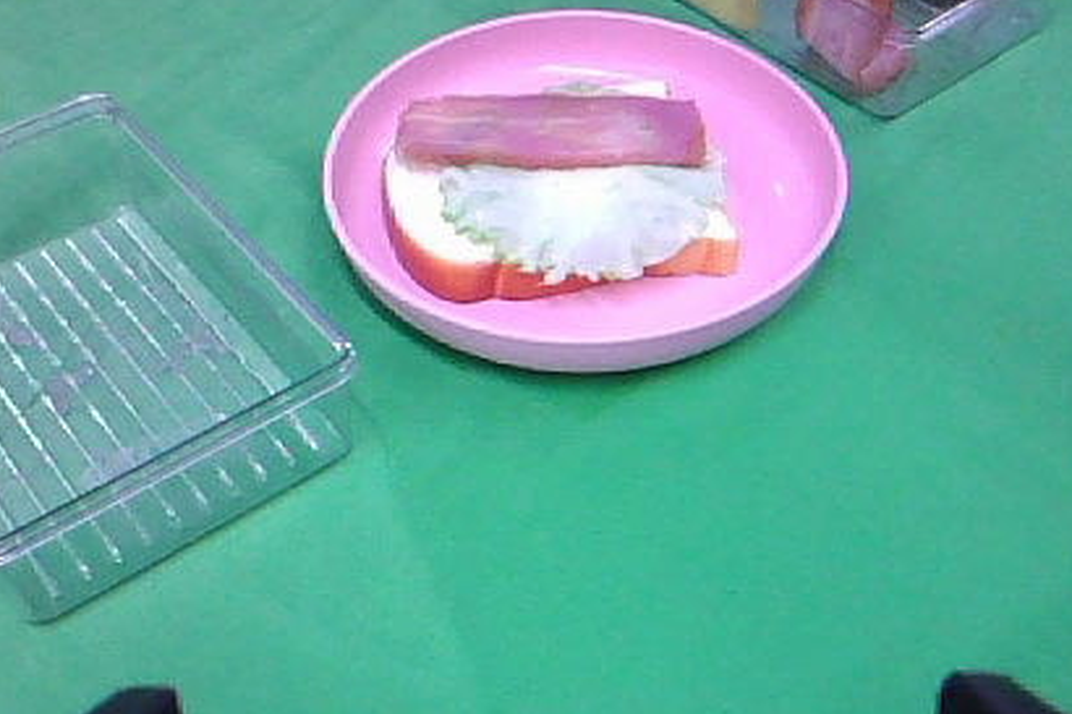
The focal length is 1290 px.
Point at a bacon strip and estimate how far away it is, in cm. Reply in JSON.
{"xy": [539, 129], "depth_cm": 53.5}
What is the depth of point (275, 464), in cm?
43.8
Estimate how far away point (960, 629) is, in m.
0.416
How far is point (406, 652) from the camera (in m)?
0.410
